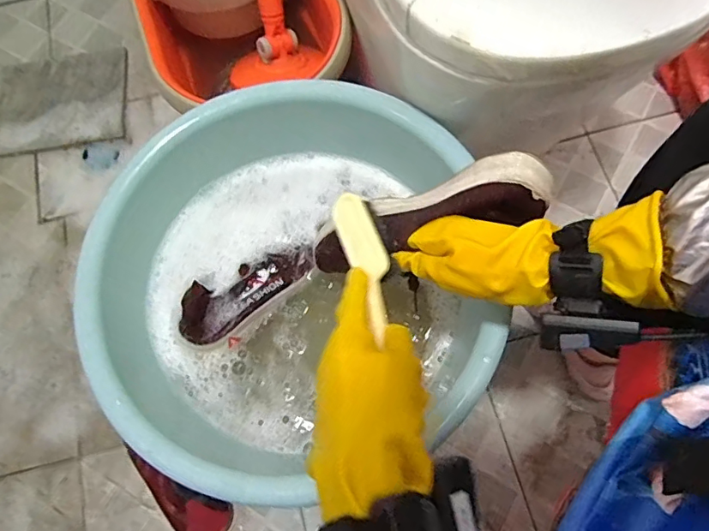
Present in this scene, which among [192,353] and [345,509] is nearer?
[345,509]

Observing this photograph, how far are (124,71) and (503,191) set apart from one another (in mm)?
815

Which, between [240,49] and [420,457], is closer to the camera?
[420,457]

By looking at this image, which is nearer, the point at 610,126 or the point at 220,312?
the point at 220,312

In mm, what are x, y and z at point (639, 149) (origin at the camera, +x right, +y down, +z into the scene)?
(489, -199, 851)

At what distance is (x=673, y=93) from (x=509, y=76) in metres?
0.607

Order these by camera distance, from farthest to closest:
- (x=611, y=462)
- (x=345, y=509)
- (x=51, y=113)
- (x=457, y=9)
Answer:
(x=51, y=113)
(x=457, y=9)
(x=611, y=462)
(x=345, y=509)

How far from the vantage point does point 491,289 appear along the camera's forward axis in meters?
0.390

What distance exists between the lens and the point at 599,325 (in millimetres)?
372

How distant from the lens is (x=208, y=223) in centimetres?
62.3

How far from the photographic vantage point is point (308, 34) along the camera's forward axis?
2.881ft

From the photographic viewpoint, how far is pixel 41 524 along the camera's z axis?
0.715 metres

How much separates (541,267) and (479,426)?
0.431 metres

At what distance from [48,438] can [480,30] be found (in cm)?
81.3

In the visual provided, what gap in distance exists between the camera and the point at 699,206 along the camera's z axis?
30.1 centimetres

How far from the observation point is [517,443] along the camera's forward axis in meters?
0.716

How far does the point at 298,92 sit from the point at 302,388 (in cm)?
33.9

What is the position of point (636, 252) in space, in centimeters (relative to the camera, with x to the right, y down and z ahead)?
(18.6, -0.9, 32.8)

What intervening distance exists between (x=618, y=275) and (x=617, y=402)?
0.996 ft

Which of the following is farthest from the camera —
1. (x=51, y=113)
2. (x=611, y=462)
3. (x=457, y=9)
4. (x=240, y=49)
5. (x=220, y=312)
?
(x=51, y=113)

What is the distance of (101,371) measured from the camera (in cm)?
48.7

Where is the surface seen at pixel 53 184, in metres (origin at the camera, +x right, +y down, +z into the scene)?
(-0.538, -0.145, 0.890)

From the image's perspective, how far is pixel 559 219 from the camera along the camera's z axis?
836 mm
